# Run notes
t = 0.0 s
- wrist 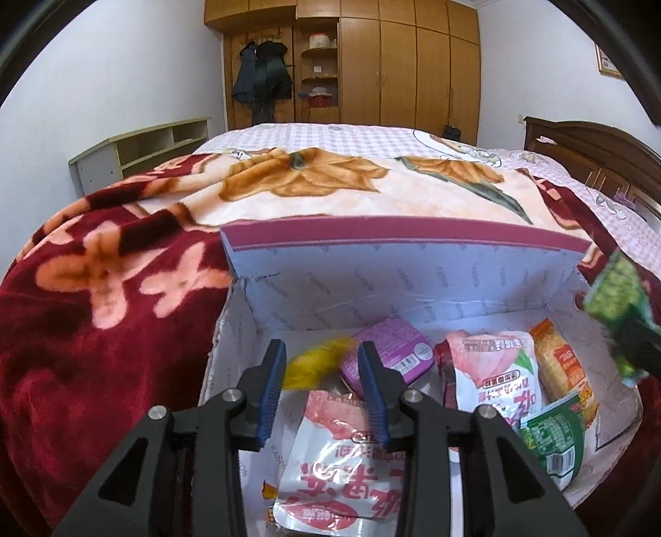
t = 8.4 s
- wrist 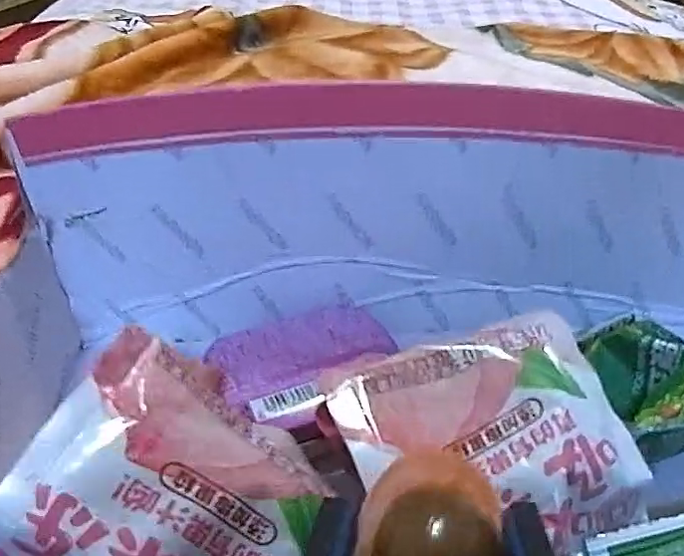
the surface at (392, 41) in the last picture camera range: 573 millimeters
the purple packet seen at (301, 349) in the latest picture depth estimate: 180 millimeters
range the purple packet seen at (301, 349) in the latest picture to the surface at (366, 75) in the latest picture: 368 millimeters
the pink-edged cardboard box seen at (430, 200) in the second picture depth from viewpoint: 181 millimeters
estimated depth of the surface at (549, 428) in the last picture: 133 millimeters
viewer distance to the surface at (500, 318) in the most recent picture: 211 millimeters
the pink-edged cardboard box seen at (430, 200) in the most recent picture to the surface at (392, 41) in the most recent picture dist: 446 millimeters
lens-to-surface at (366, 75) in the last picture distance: 493 millimeters
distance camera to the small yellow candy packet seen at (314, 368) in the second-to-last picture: 140 millimeters
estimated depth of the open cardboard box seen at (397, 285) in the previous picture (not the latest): 154 millimeters
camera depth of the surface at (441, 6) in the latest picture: 733 millimeters
